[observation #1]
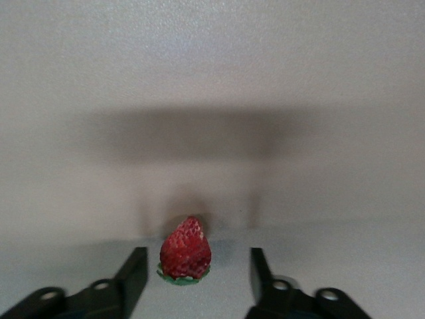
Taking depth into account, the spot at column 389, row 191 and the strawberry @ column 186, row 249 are 12.7 centimeters apart.
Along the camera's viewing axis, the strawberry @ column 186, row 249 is 13.7 centimeters out.
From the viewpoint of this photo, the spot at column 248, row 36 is 12.4 centimeters away.
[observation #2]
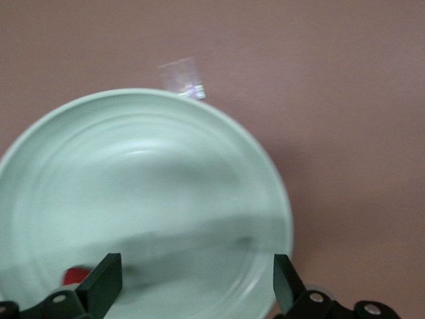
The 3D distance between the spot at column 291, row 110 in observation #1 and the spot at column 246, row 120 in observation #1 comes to 2.4 centimeters.
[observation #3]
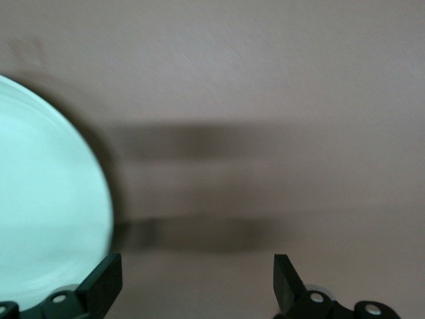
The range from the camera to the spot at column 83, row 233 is 20.4 centimeters.
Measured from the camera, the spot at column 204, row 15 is 18.5 centimeters away.
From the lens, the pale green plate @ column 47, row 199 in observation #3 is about 20.1 centimeters away.
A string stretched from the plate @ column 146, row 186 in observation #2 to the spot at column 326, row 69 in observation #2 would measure 15.8 centimeters.
